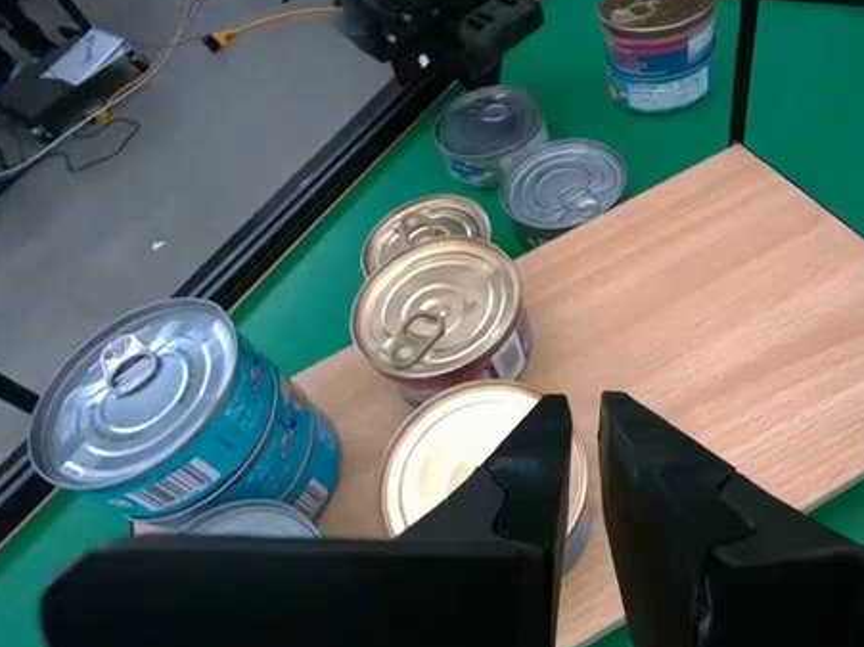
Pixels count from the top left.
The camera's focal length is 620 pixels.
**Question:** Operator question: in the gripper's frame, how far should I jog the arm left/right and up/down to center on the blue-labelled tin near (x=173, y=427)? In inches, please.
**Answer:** In the gripper frame, pointing the fingers straight at the blue-labelled tin near (x=173, y=427) calls for a shift of 5.3 inches left and 2.2 inches down.

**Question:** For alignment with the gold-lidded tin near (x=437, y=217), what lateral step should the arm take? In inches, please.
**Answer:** With respect to the gripper tips, the lateral displacement of the gold-lidded tin near (x=437, y=217) is 2.5 inches left.

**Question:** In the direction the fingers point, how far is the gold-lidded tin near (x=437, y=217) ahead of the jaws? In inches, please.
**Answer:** For the fingertips to be even with the gold-lidded tin near (x=437, y=217), the arm must advance 12.3 inches.

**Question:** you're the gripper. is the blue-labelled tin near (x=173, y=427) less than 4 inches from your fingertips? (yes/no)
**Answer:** No.

